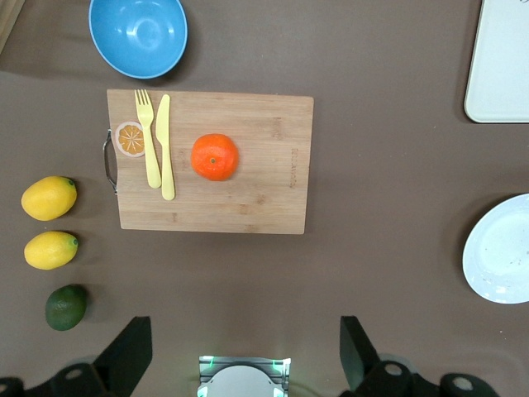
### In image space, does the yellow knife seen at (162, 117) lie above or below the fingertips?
above

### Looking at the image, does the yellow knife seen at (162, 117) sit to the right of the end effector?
no

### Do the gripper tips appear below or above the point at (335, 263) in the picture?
below

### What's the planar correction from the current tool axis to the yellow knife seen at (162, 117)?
left: 15.9cm, up: 16.6cm

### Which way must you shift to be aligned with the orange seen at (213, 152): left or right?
left

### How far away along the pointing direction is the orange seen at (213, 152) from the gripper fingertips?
32.5cm

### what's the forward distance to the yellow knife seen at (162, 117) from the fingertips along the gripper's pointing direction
36.7cm

